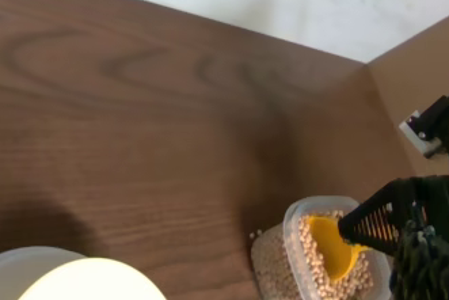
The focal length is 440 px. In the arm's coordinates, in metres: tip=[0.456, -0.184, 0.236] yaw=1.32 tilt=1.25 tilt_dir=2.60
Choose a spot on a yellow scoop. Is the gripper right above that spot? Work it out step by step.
Yellow scoop: pixel (333, 262)
Going straight down, the gripper lands: below the image
Gap right in the image ≈ 0.338 m
Gap up in the image ≈ 0.120 m
Image right, in the arm's axes = (cos(yaw), sin(yaw)) = (cos(1.32), sin(1.32)) = (0.248, 0.969)
Image up, in the arm's axes = (-sin(yaw), cos(yaw)) = (-0.969, 0.248)
Move = gap right * image right + gap up * image up = 0.338 * (0.248, 0.969) + 0.120 * (-0.969, 0.248) = (-0.032, 0.357) m
Goal = tip + move = (0.456, -0.184) + (-0.032, 0.357) = (0.424, 0.173) m
Distance to move = sqrt((-0.032)^2 + 0.357^2) = 0.358 m
Lined up (within 0.02 m)? 0.358 >= 0.02, so no
